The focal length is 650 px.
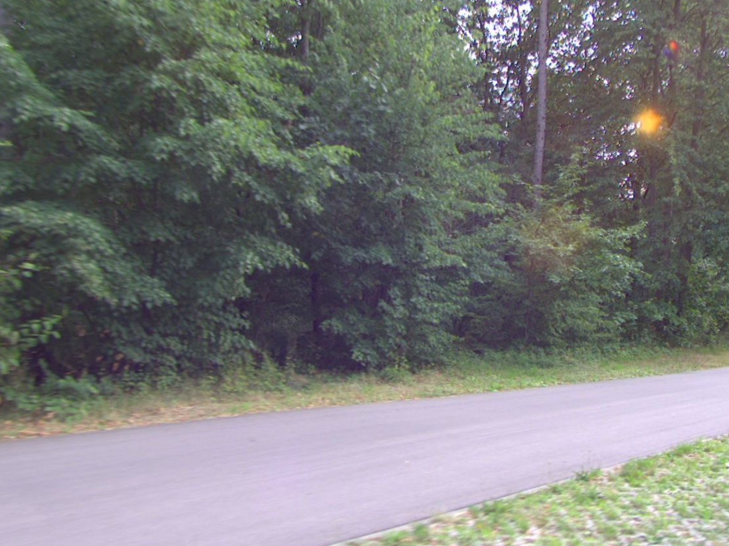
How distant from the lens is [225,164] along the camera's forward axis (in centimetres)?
849

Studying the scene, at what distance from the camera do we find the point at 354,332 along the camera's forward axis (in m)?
11.5

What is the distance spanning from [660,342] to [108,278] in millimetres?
16231

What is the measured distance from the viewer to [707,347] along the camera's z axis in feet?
65.7

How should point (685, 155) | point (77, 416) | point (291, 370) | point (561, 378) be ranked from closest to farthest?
point (77, 416) < point (291, 370) < point (561, 378) < point (685, 155)

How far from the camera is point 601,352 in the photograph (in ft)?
55.2

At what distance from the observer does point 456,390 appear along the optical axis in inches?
409

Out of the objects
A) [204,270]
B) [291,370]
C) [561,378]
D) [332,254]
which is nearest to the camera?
[204,270]

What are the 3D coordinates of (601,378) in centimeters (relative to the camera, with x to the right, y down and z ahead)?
(475, 204, 1285)

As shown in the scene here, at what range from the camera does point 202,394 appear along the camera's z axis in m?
8.74

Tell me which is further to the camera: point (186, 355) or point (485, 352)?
point (485, 352)

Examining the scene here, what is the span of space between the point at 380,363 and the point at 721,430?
19.8ft

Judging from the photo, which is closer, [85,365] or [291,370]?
[85,365]

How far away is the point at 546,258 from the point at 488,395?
18.4ft

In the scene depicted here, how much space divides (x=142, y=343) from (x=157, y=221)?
1.85 meters

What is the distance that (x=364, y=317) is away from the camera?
11.9 meters

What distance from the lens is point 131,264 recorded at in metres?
8.31

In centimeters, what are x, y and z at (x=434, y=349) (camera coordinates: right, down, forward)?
(141, 148, 1298)

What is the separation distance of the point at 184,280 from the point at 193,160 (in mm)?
1794

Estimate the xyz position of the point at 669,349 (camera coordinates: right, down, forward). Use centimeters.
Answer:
(892, 216, 1879)

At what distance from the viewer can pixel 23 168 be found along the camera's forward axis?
7718mm

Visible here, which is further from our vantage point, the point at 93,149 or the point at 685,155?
the point at 685,155

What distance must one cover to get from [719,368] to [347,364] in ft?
31.7
